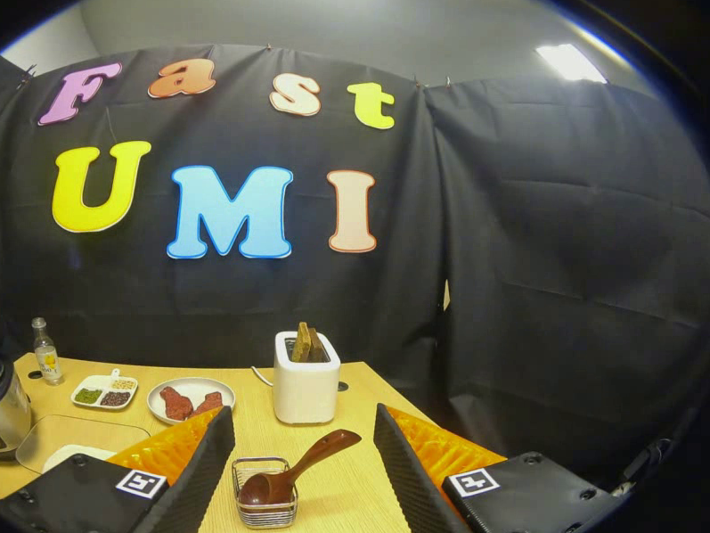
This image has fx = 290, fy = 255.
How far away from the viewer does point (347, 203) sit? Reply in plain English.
Looks like 925 mm.
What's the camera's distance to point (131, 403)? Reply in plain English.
Roughly 418 mm from the viewpoint.
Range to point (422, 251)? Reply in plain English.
The camera is 1032 mm from point (422, 251).
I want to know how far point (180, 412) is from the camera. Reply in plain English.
433 mm, roughly.
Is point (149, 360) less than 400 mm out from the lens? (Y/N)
N
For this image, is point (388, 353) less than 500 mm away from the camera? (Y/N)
N
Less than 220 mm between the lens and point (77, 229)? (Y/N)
N
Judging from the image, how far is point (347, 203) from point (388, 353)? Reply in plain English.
About 622 mm, straight-line.
